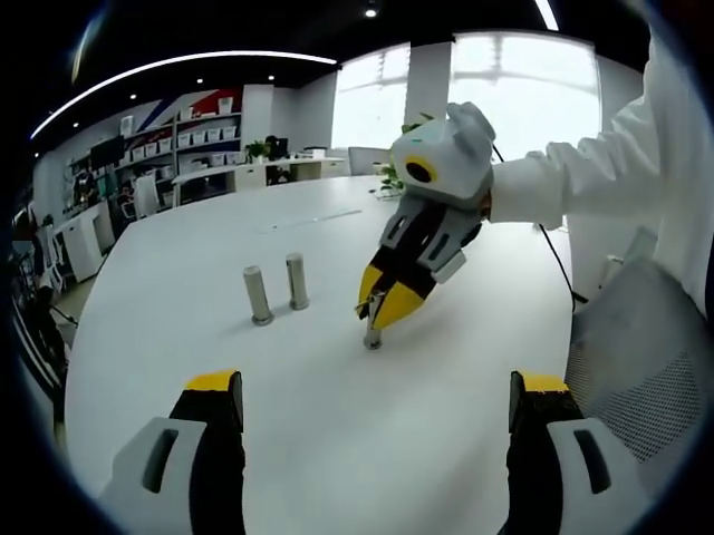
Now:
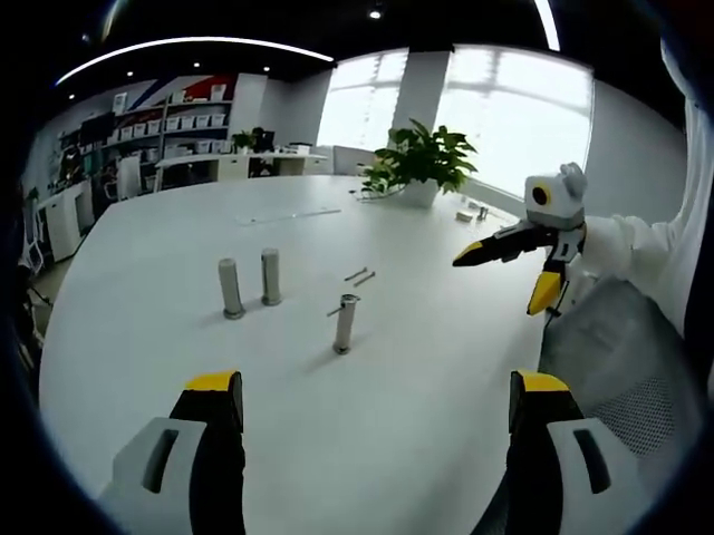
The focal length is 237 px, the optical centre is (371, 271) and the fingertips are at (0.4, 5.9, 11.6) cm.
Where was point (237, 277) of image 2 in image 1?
[263, 284]
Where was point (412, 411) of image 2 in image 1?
[444, 404]
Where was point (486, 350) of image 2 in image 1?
[516, 340]
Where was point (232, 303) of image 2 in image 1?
[260, 310]
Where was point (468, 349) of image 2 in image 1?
[497, 339]
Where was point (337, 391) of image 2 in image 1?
[369, 387]
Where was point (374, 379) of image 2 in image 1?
[406, 373]
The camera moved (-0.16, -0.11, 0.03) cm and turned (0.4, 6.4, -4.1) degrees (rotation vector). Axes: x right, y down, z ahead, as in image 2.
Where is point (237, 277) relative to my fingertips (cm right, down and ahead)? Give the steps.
In image 1: (263, 284)
Lens distortion: too large to triangulate
Depth by eye ≈ 22.0 cm
Right of the camera ≈ -14.1 cm
Down from the camera ≈ 0.6 cm
From the fingertips = (right, down, depth) − fingertips = (-14.1, 0.6, 22.0) − (0.4, 5.9, 11.6) = (-14.5, -5.3, 10.4) cm
Would closing now pinch that exact spot? no
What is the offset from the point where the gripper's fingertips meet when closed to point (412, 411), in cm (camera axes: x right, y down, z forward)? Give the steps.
In image 1: (444, 404)
Lens distortion: too large to triangulate
Depth by eye ≈ 17.8 cm
Right of the camera ≈ 3.5 cm
Down from the camera ≈ 12.2 cm
From the fingertips = (right, down, depth) − fingertips = (3.5, 12.2, 17.8) − (0.4, 5.9, 11.6) = (3.1, 6.3, 6.2) cm
Would closing now pinch that exact spot? no
